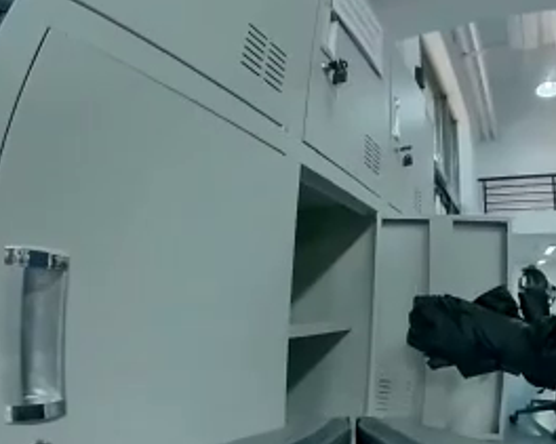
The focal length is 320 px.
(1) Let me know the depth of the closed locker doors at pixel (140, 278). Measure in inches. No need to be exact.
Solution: Approximately 10 inches.
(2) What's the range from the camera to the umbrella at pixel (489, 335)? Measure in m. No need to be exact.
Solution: It's roughly 0.33 meters from the lens.
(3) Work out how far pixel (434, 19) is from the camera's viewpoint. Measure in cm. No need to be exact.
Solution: 141 centimeters or so.
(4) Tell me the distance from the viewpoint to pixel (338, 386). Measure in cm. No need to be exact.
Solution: Looks like 59 centimeters.
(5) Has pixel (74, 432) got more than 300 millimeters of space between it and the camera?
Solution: No
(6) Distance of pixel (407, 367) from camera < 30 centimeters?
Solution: No
